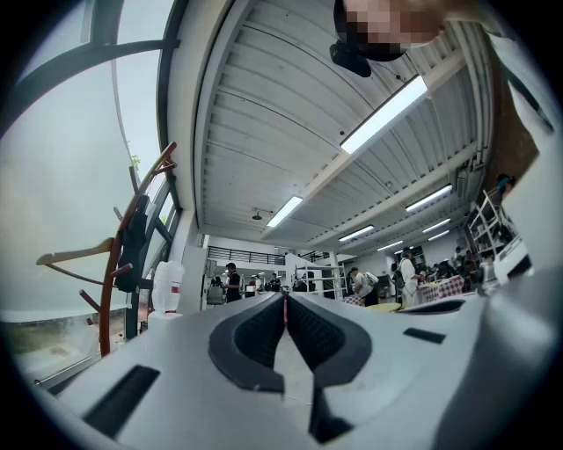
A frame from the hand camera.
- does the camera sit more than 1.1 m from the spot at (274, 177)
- Yes
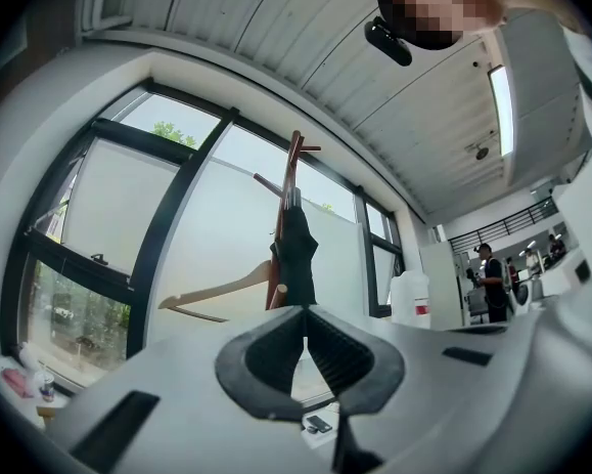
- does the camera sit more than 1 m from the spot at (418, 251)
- Yes
